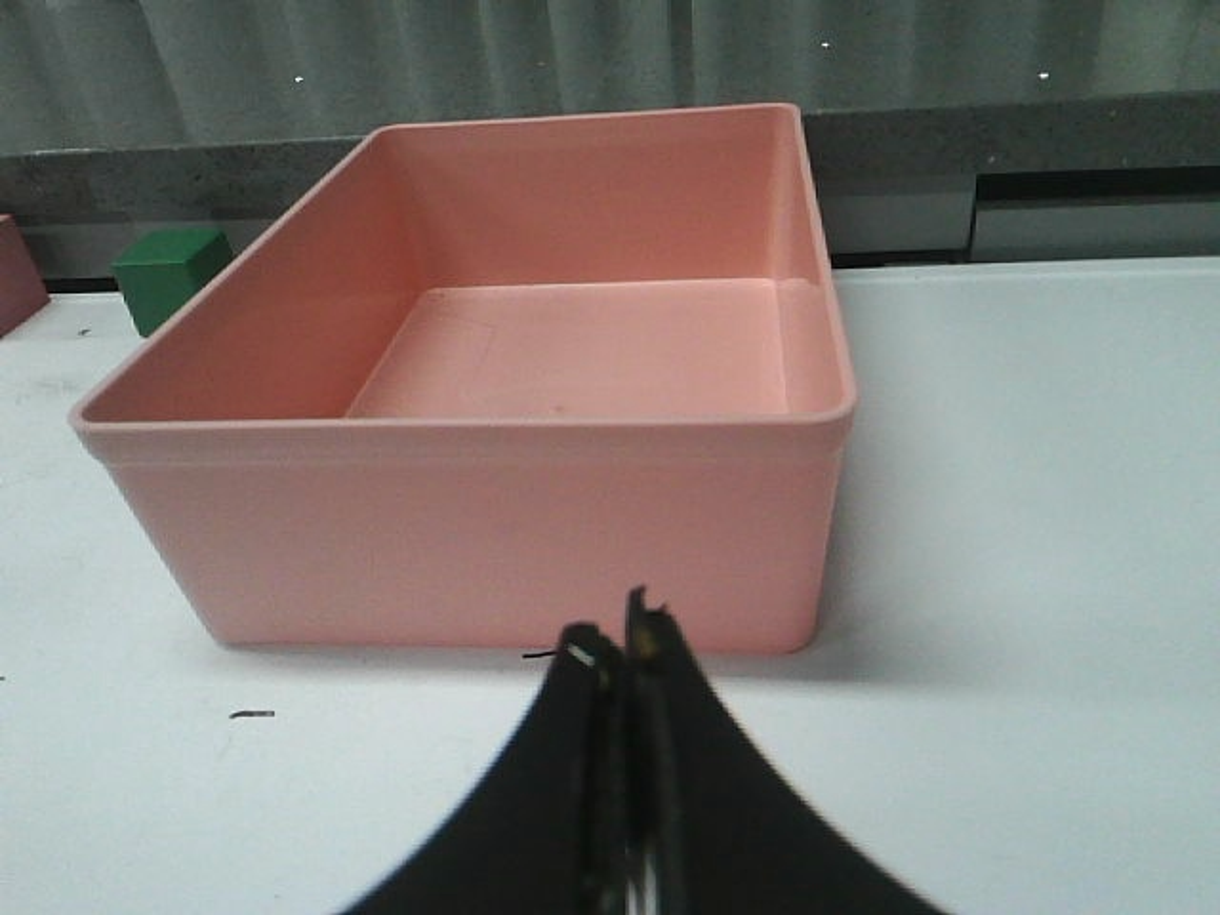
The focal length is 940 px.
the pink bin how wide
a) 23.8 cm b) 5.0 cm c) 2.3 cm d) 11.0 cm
a
